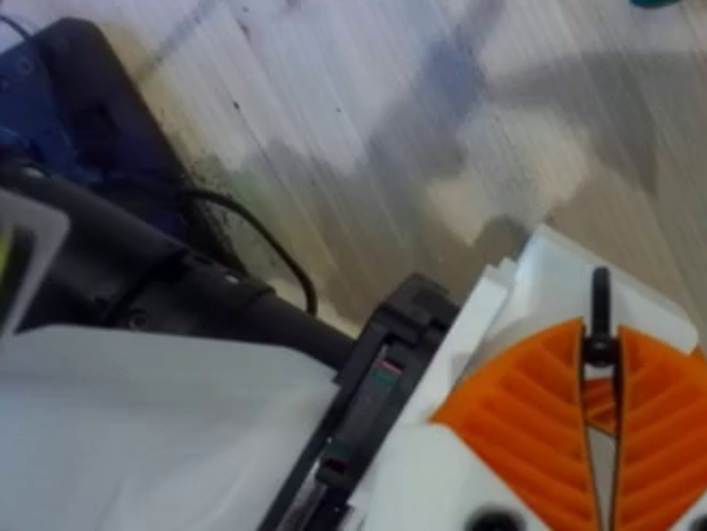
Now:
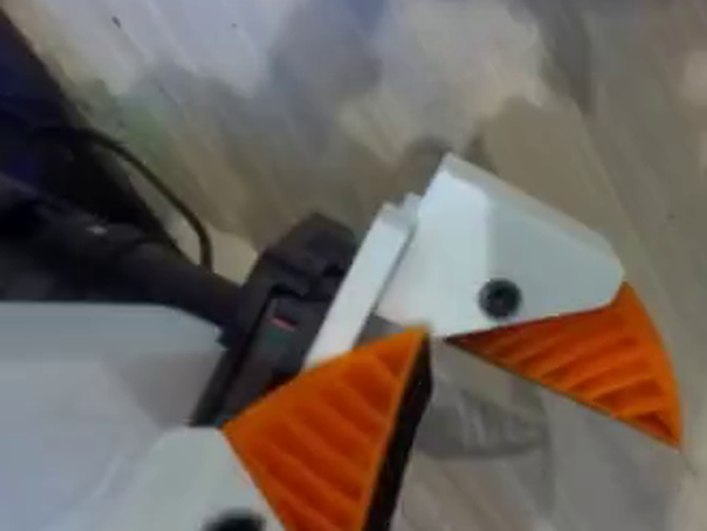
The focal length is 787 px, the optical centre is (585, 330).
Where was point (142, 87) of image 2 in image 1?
[253, 164]
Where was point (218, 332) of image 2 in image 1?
[333, 373]
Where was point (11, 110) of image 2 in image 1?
[139, 182]
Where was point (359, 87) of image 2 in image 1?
[446, 167]
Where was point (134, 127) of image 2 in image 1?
[242, 200]
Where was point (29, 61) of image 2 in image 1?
[158, 140]
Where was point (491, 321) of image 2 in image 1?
moved
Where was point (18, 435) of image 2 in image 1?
[180, 447]
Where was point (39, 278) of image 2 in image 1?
[189, 319]
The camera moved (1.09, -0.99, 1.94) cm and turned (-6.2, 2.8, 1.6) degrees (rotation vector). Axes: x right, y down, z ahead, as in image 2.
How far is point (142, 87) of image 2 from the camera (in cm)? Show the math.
Match in image 1: (253, 164)
Lens distortion: small
Corrected for the turn = (253, 164) rotated by (6.2, -2.8, -1.6) degrees = (190, 78)
Parallax in x = 190 − 142 = 48 px
Pixels from centre = 190 − 585 = -395 px
Depth = (focal length × move right − pixels from centre × move ahead) ÷ parallax = (787 × 1.09 − (-395) × 1.94) ÷ 48 = (857.83 − (-766.3)) ÷ 48 = 1624.13 ÷ 48 = 33.8 cm
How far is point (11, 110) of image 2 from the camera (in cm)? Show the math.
Match in image 1: (139, 182)
Lens distortion: small
Corrected for the turn = (139, 182) rotated by (6.2, -2.8, -1.6) degrees = (68, 100)
Parallax in x = 68 − 11 = 57 px
Pixels from centre = 68 − 585 = -517 px
Depth = (focal length × move right − pixels from centre × move ahead) ÷ parallax = (787 × 1.09 − (-517) × 1.94) ÷ 57 = (857.83 − (-1002.98)) ÷ 57 = 1860.81 ÷ 57 = 32.6 cm
